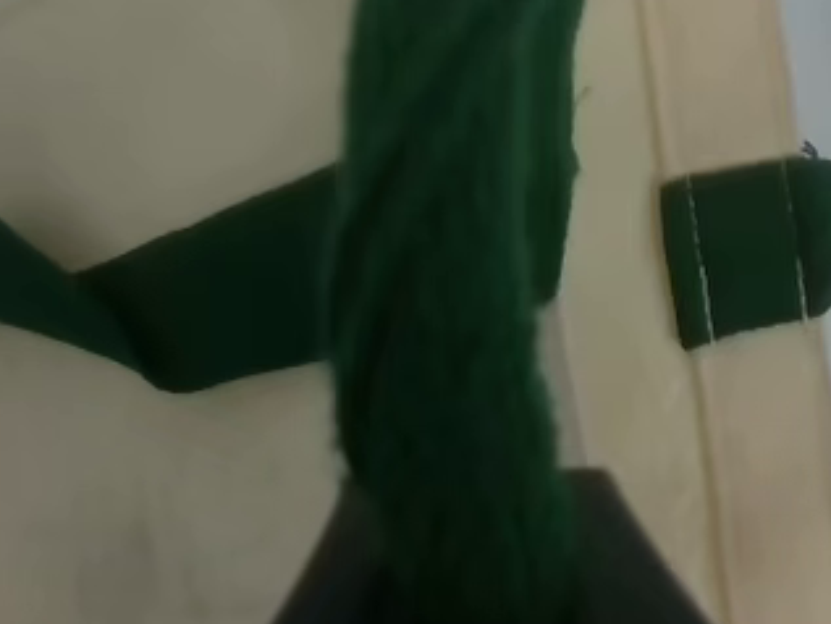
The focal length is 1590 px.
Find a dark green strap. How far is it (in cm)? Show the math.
Pixel: (766, 237)
Edge pixels: (754, 166), (782, 321)
Size in pixels = √((782 − 754)² + (321 − 166)²) = 158 px
Real size ≈ 4.7 cm
Depth = focal length × real size / size in pixels = 1590 × 4.7 / 158 = 47.3 cm
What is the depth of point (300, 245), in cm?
42.3
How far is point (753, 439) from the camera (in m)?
0.474
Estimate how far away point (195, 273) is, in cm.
43.3
